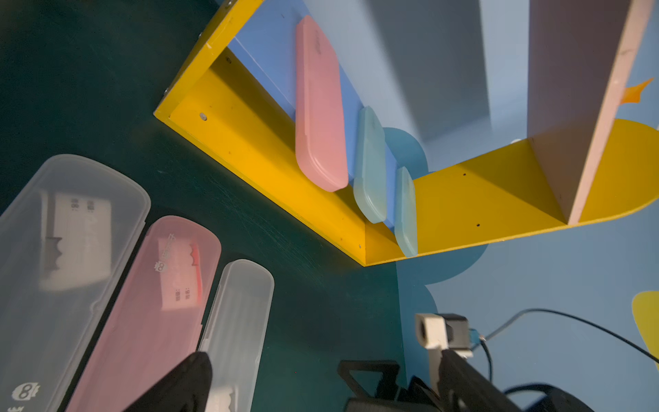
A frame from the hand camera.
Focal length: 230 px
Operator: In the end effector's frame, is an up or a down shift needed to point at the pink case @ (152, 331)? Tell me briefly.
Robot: The gripper should go down.
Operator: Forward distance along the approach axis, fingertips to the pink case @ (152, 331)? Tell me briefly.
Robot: It's 85 mm.
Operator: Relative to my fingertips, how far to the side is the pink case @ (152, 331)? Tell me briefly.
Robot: It's 159 mm to the left.
